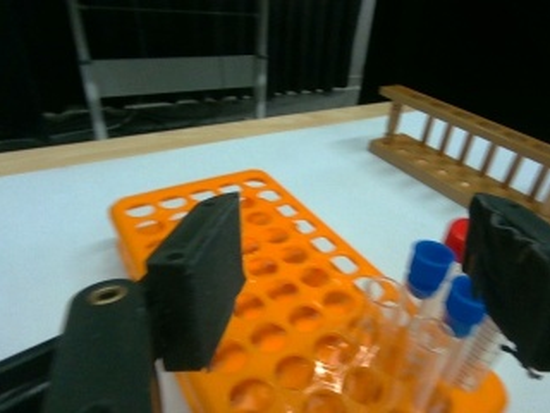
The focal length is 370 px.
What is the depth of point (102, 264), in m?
0.28
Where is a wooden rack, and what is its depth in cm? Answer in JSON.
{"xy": [427, 162], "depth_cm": 45.7}
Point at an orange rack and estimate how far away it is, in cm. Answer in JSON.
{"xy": [282, 346], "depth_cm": 18.3}
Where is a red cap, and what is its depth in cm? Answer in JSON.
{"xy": [454, 241], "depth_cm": 15.1}
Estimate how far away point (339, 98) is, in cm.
265.5
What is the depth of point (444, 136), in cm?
46.1
